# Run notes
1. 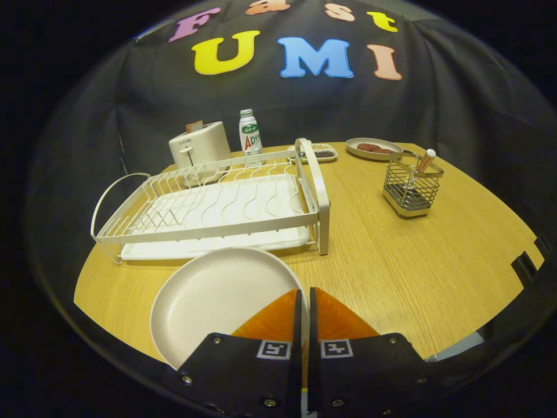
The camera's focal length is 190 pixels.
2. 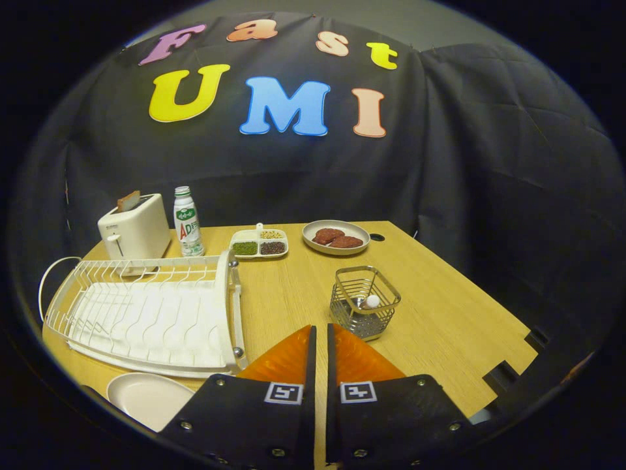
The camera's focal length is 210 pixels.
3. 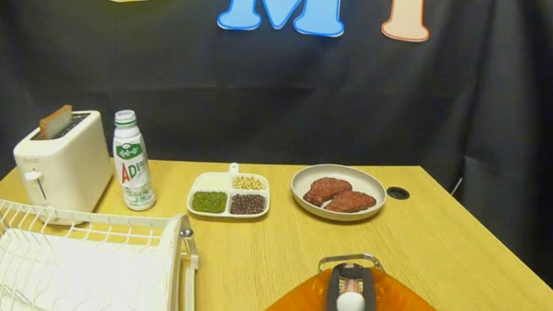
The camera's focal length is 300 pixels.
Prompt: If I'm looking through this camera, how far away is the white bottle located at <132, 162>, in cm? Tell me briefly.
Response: It's roughly 26.0cm from the lens.

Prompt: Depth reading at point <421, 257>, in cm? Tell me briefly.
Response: Looks like 22.7cm.

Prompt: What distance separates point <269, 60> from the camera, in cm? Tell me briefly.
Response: It's roughly 41.9cm from the lens.

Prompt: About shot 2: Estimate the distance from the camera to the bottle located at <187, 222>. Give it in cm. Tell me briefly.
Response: 23.9cm or so.

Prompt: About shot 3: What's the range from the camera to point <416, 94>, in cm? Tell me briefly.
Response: 45.0cm or so.

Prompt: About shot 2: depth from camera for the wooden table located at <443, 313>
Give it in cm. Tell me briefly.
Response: About 18.3cm.

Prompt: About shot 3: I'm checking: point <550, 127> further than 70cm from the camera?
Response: No.

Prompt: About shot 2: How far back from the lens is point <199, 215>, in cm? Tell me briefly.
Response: About 41.0cm from the camera.

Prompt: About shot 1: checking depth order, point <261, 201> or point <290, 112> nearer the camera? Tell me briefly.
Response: That's point <261, 201>.

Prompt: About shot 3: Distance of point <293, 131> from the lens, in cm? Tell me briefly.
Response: Somewhere near 46.0cm.

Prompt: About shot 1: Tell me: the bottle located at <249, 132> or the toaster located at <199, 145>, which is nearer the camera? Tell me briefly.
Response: The toaster is nearer the lens.

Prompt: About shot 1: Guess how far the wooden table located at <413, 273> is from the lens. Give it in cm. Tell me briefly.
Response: Close to 10.5cm.

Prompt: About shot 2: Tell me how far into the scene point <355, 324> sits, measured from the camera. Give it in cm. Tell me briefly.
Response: 15.8cm or so.

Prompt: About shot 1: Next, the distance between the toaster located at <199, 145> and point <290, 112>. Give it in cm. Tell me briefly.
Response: It's about 28.0cm.

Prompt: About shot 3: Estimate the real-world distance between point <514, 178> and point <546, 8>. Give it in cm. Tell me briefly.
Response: Roughly 37.5cm.

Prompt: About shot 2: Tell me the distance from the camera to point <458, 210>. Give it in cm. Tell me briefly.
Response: 44.6cm.

